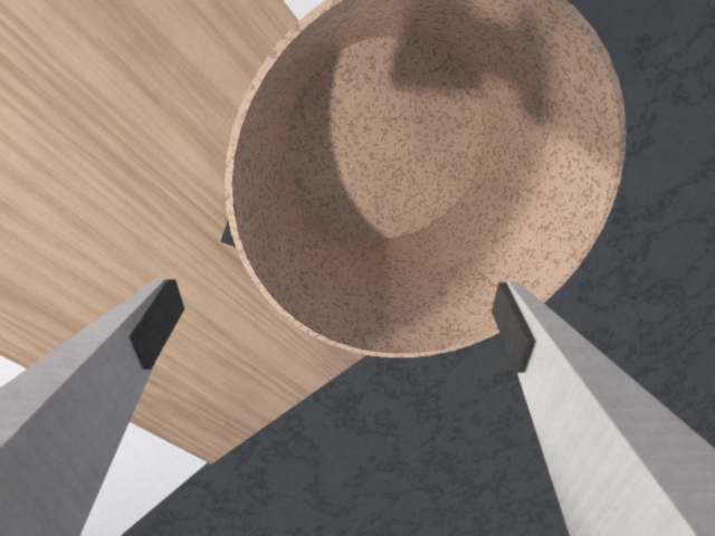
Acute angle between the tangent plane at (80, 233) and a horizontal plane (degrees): 0
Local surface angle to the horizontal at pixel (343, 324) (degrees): 83
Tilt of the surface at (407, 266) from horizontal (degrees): 78
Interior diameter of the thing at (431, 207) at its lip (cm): 18.7
